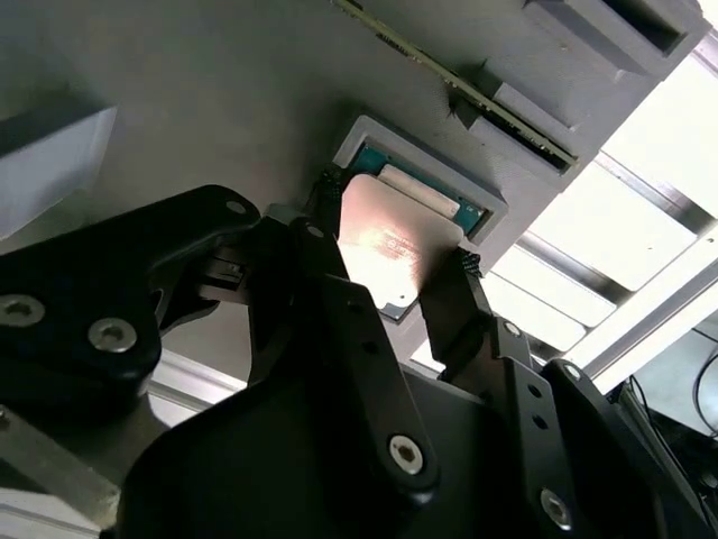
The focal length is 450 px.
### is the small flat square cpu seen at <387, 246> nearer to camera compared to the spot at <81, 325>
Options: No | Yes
No

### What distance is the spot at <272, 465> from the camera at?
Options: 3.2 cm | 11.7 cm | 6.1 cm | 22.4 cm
6.1 cm

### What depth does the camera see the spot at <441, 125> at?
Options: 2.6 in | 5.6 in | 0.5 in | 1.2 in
5.6 in

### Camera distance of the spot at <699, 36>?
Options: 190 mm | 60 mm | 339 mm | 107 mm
107 mm

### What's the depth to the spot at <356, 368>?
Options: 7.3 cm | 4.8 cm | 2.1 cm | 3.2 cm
7.3 cm

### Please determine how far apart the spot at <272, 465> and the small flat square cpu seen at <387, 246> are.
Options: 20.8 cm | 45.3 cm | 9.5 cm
9.5 cm

